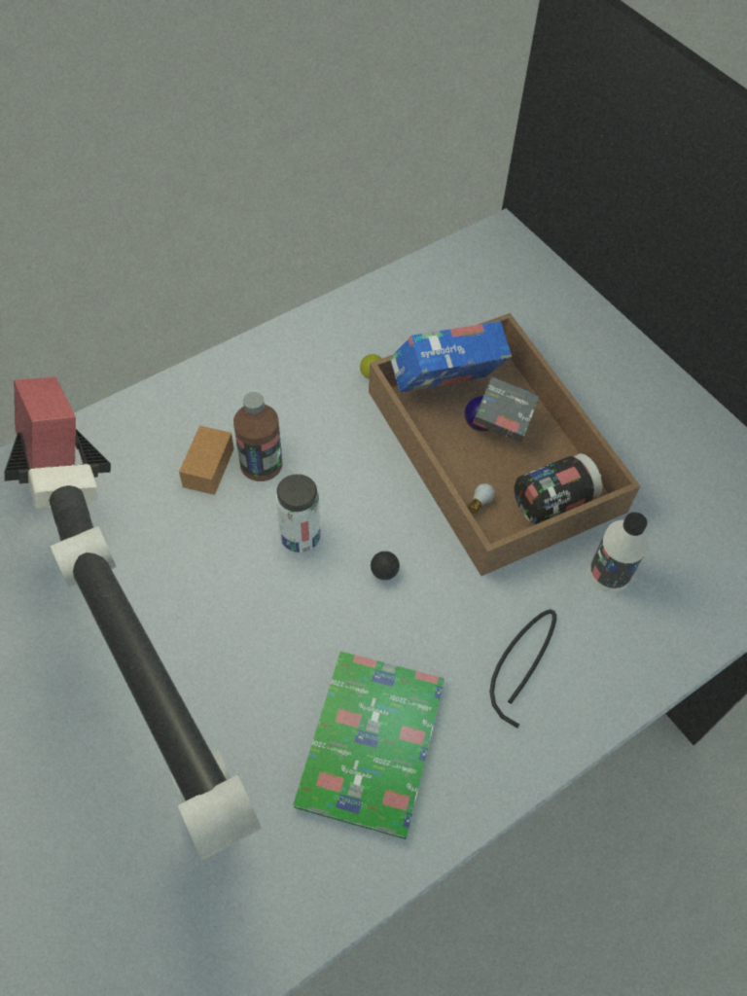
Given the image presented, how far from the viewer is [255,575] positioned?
54.31 inches

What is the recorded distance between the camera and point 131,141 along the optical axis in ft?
10.886

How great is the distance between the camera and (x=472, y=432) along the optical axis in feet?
5.009

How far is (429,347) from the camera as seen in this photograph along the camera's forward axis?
4.701 ft

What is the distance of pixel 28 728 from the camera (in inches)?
49.14

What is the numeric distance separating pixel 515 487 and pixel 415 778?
0.461 m

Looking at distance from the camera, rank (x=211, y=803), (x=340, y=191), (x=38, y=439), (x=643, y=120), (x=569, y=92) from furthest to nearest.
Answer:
1. (x=340, y=191)
2. (x=569, y=92)
3. (x=643, y=120)
4. (x=38, y=439)
5. (x=211, y=803)

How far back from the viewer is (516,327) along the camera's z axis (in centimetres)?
155.5

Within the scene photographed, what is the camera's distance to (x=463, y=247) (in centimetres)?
176.0

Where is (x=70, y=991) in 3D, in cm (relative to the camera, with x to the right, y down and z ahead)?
(-34.8, 56.7, 108.5)

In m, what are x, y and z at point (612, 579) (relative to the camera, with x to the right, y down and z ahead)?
(0.341, 0.116, 1.347)

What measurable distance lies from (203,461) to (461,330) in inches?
17.47

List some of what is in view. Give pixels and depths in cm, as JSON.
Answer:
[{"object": "box", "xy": [45, 422], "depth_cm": 128.1}, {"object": "bulb", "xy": [481, 497], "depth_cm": 143.0}]

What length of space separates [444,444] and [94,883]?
2.638 ft

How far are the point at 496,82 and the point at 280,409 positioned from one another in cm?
255.0

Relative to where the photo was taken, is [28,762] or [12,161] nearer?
[28,762]

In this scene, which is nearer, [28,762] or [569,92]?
[28,762]

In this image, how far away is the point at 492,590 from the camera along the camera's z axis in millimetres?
1377
